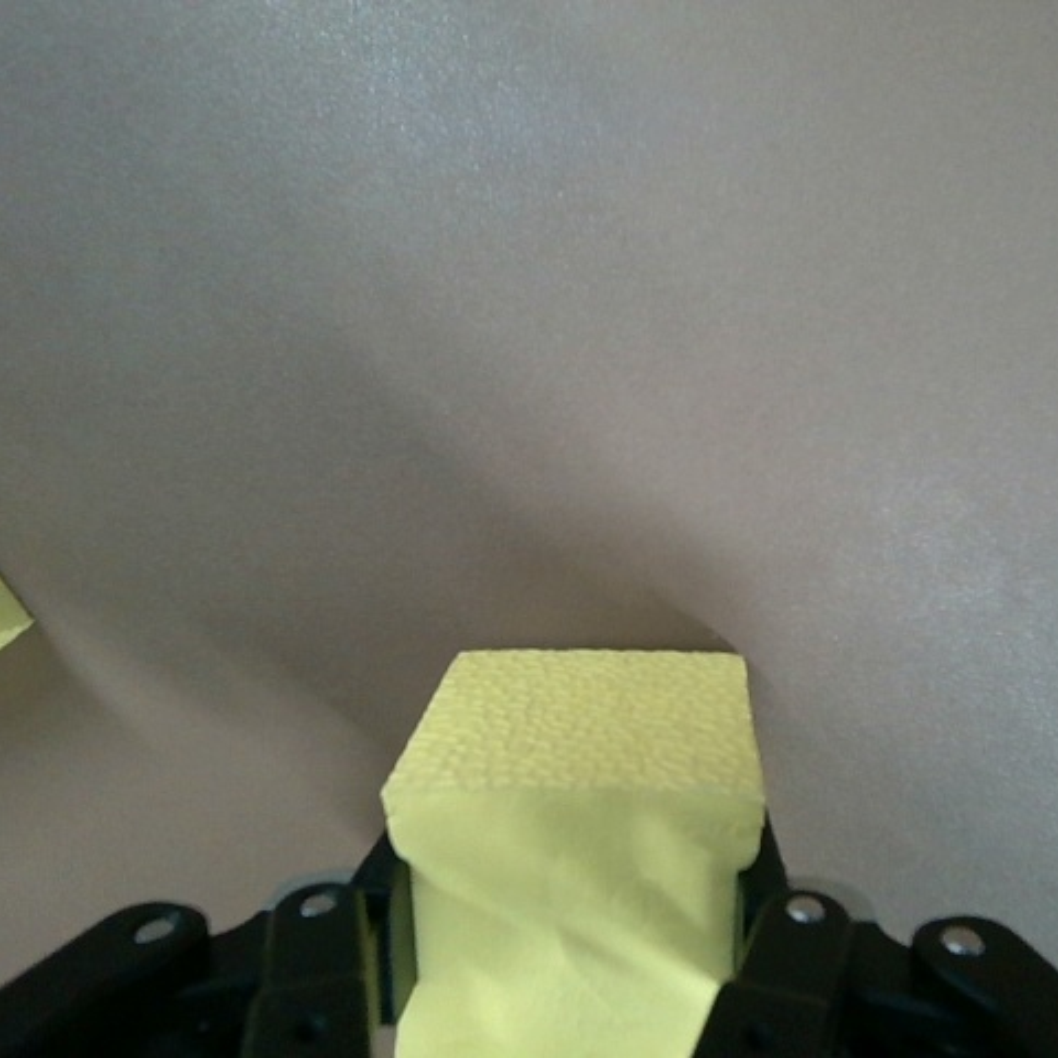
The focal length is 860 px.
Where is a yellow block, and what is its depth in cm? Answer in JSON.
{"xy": [576, 792], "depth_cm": 12.5}
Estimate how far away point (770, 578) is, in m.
0.177
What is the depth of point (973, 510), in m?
0.172
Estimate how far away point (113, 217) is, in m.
0.171
